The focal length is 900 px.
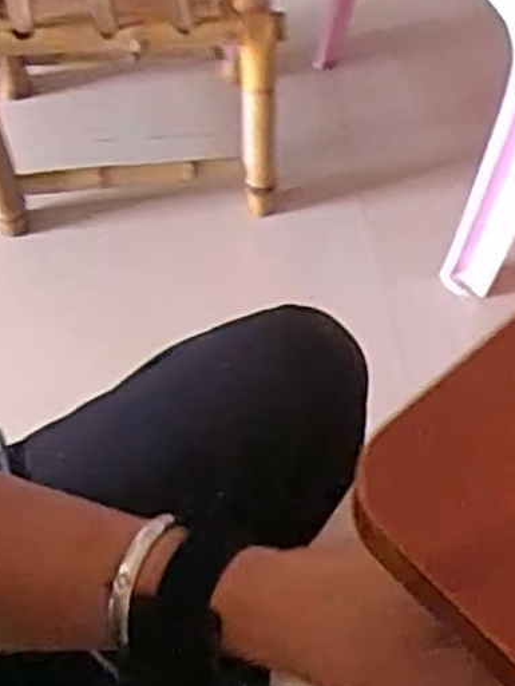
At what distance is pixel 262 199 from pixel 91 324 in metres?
0.312

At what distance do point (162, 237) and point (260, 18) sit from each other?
1.106ft

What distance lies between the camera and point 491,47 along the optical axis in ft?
4.270

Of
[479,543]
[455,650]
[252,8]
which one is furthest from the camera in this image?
[252,8]

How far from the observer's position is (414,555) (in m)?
0.213

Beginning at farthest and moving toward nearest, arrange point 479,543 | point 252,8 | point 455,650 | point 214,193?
1. point 214,193
2. point 252,8
3. point 455,650
4. point 479,543

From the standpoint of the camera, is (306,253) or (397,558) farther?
(306,253)

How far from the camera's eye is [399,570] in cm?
21.6

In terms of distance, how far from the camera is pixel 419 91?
4.487 ft

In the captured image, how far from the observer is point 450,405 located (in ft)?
0.763

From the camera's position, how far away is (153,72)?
4.459 feet

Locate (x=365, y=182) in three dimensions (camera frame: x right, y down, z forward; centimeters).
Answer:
(15.5, -22.8, 127.2)

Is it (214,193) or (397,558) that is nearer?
(397,558)

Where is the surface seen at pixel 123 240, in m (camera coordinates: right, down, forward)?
(-0.180, -0.140, 1.248)

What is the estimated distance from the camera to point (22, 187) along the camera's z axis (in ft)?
3.873

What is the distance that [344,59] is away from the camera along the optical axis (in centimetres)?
144.9

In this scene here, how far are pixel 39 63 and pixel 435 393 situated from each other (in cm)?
122.2

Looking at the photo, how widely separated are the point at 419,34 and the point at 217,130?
1.161 ft

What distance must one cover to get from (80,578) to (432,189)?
0.983 metres

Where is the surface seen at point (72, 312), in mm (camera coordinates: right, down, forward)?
(-263, -44, 1322)

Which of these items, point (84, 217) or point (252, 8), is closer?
point (252, 8)

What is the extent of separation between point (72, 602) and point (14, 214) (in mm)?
933

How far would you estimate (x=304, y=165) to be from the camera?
129.2 centimetres
